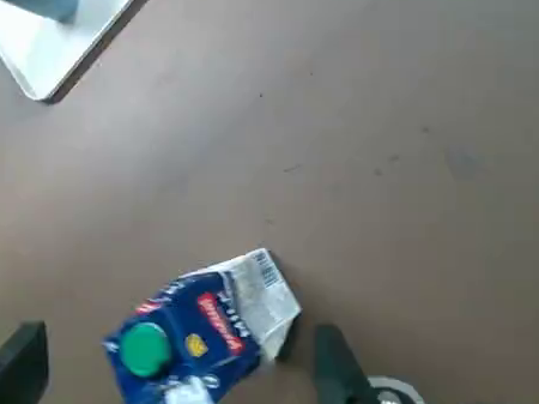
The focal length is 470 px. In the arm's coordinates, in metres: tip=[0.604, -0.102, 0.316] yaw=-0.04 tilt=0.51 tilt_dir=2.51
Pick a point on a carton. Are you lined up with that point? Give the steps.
Carton: pixel (201, 338)
Spot straight below the gripper: (341, 270)
Error right in the image ≈ -0.062 m
Error up in the image ≈ -0.033 m
Image right, in the arm's axes = (cos(yaw), sin(yaw)) = (cos(-0.04), sin(-0.04)) = (0.999, -0.040)
Image up, in the arm's axes = (-sin(yaw), cos(yaw)) = (0.040, 0.999)
Move = error right * image right + error up * image up = -0.062 * (0.999, -0.040) + (-0.033) * (0.040, 0.999) = (-0.063, -0.030) m
Target = tip + move = (0.604, -0.102) + (-0.063, -0.030) = (0.541, -0.132) m
Distance to move = sqrt((-0.063)^2 + (-0.030)^2) = 0.070 m
Lined up (within 0.02 m)? 0.070 >= 0.02, so no
